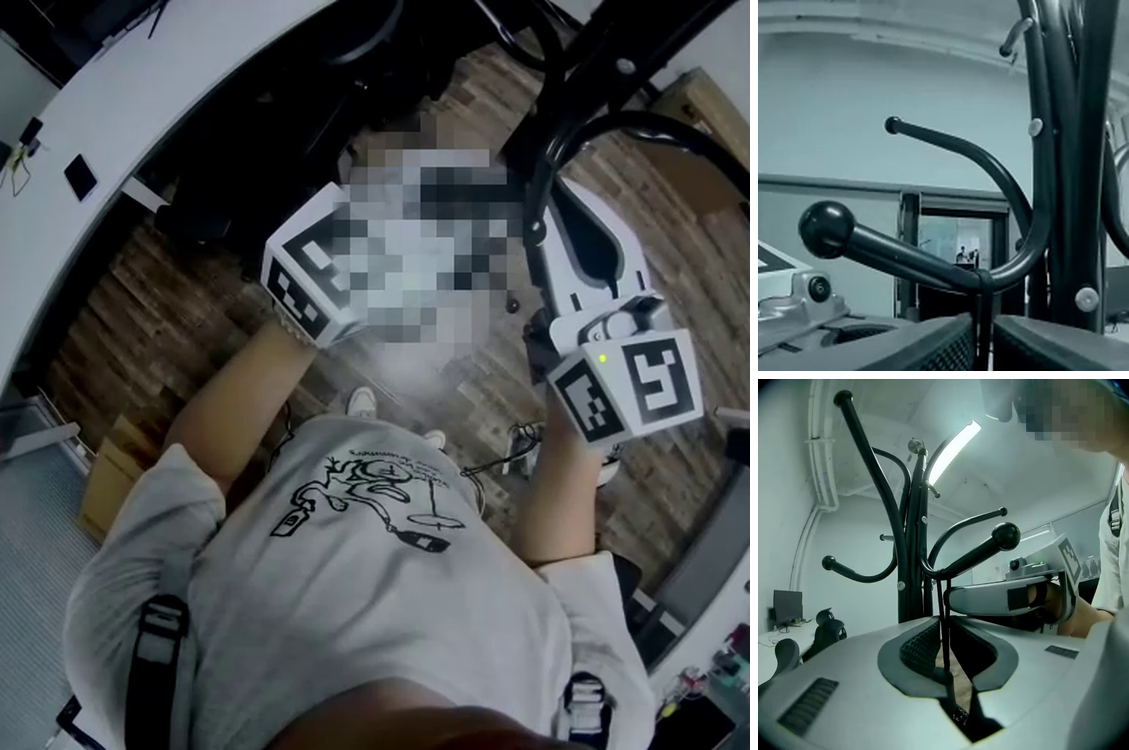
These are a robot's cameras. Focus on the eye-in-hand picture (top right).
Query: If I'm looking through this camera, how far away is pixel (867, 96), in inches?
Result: 70.7 inches
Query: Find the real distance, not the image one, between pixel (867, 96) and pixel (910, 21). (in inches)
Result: 25.0 inches
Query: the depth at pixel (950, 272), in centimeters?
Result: 10.7 centimeters
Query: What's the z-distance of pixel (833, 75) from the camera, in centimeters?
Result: 179.8 centimeters
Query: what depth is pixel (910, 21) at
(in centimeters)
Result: 152.8 centimeters
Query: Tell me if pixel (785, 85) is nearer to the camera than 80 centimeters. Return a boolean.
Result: false
